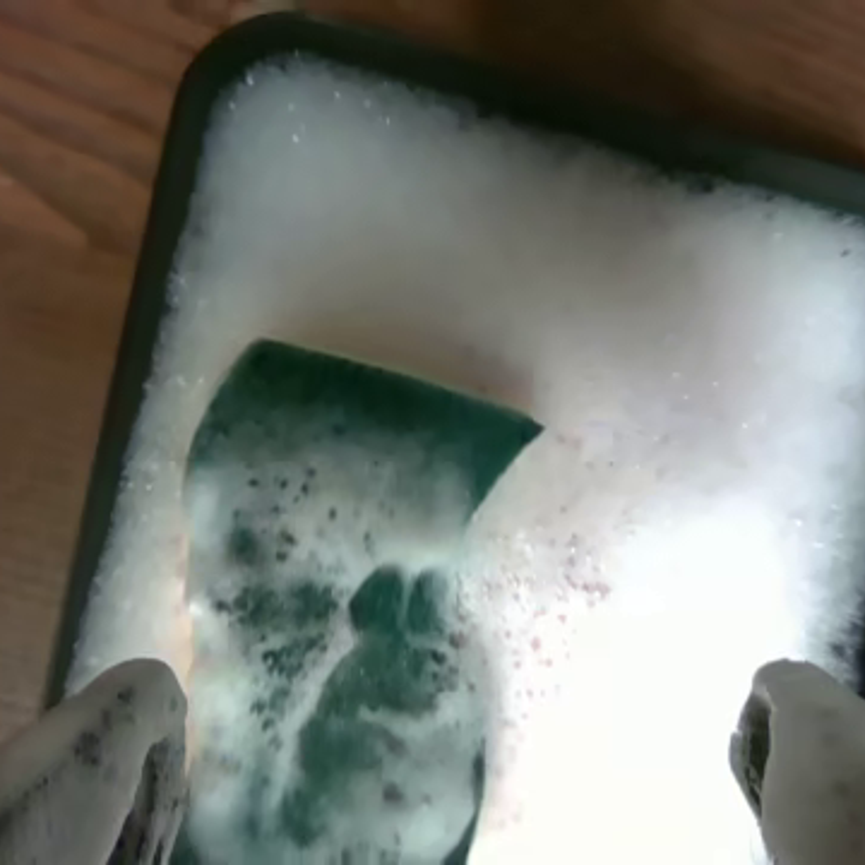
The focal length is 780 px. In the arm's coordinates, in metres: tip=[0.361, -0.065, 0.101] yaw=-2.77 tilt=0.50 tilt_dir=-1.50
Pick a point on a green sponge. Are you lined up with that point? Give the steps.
Green sponge: at (320, 599)
Going straight down, the gripper lands at: (405, 596)
Offset right in the image ≈ -0.018 m
Offset up in the image ≈ 0.000 m
Image right, in the arm's axes = (cos(yaw), sin(yaw)) = (cos(-2.77), sin(-2.77)) = (-0.932, -0.363)
Image up, in the arm's axes = (-sin(yaw), cos(yaw)) = (0.363, -0.932)
Move = offset right · image right + offset up · image up = -0.018 · (-0.932, -0.363) + 0.000 · (0.363, -0.932) = (0.017, 0.007) m
Goal = tip + move = (0.361, -0.065) + (0.017, 0.007) = (0.378, -0.058) m
Length of the move = √(0.017² + 0.007²) = 0.018 m
Lined up (within 0.02 m)? 0.018 < 0.02, so yes
